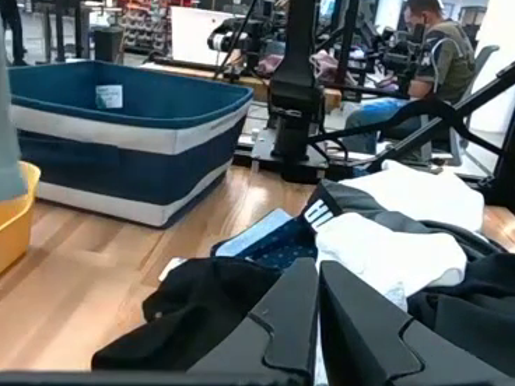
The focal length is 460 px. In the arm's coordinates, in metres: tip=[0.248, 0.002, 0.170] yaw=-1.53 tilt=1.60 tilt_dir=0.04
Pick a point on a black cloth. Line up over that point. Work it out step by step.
Black cloth: pixel (210, 291)
Spot straight below the gripper: below the image
Offset right in the image ~ -0.046 m
Offset up in the image ~ 0.202 m
Image right, in the arm's axes = (cos(yaw), sin(yaw)) = (cos(-1.53), sin(-1.53)) = (0.041, -0.999)
Image up, in the arm's axes = (-sin(yaw), cos(yaw)) = (0.999, 0.041)
Move = offset right * image right + offset up * image up = -0.046 * (0.041, -0.999) + 0.202 * (0.999, 0.041) = (0.200, 0.054) m
Target = tip + move = (0.248, 0.002) + (0.200, 0.054) = (0.448, 0.056) m
Length of the move = sqrt(0.200**2 + 0.054**2) = 0.207 m
Lined up already (within 0.02 m)? 0.207 >= 0.02, so no
